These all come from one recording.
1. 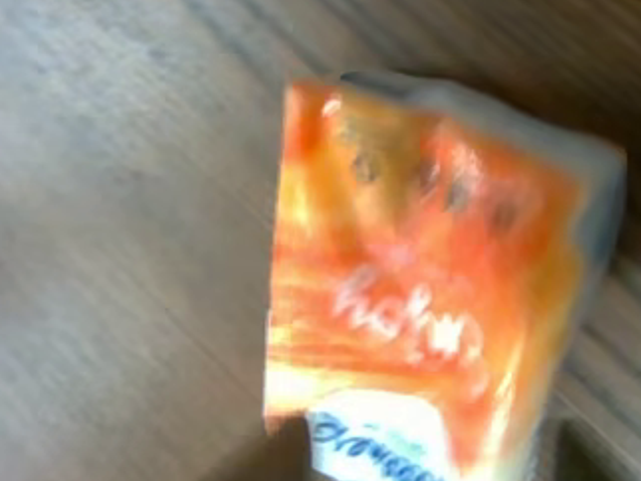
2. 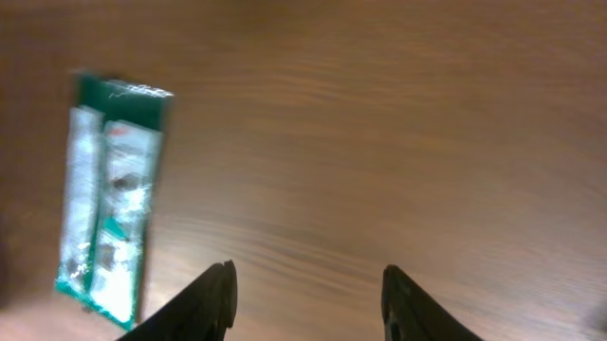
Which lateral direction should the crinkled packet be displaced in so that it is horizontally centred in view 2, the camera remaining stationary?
right

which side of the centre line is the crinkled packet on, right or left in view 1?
right

